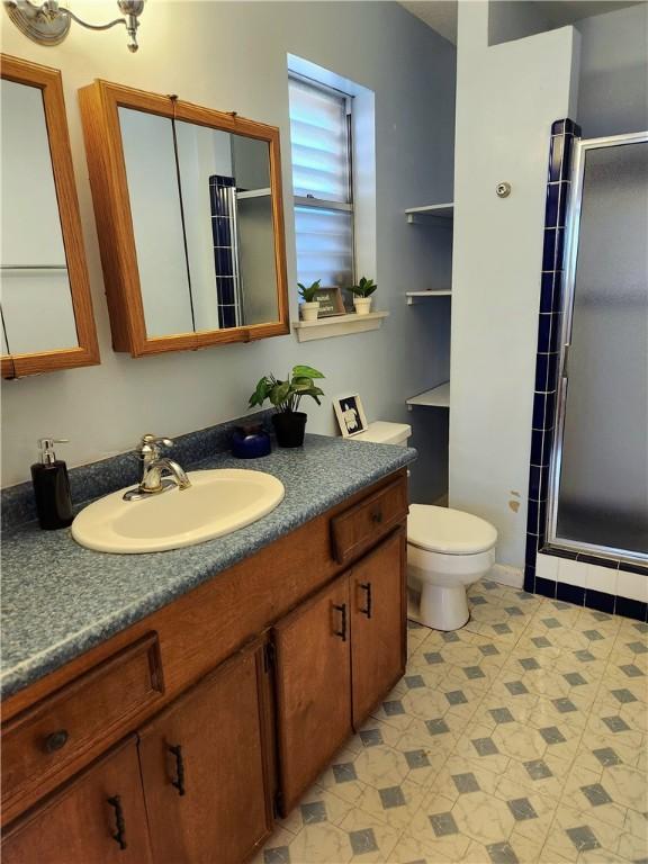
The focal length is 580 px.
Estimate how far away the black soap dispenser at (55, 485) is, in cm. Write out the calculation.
Endpoints: (44, 439), (57, 529)
Physical size ≈ 20.0 cm
Size in pixels = sqrt((57 - 44)^2 + (529 - 439)^2) = 91 px
Distance = focal length * physical size / size in pixels = 580 * 20.0 / 91 = 127.5 cm
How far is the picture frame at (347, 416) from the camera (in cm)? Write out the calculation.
Endpoints: (345, 395), (355, 436)
Physical size ≈ 18.3 cm
Size in pixels = sqrt((355 - 345)^2 + (436 - 395)^2) = 42 px
Distance = focal length * physical size / size in pixels = 580 * 18.3 / 42 = 252.7 cm
